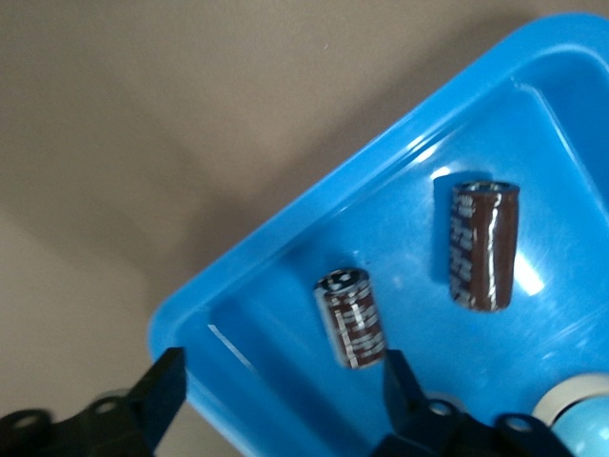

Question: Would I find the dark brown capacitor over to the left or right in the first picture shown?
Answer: right

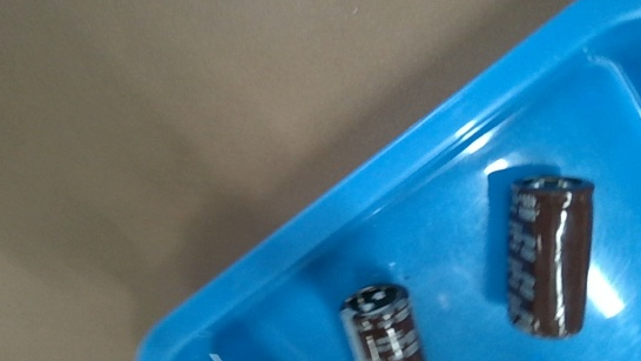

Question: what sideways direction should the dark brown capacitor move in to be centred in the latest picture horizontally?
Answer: left

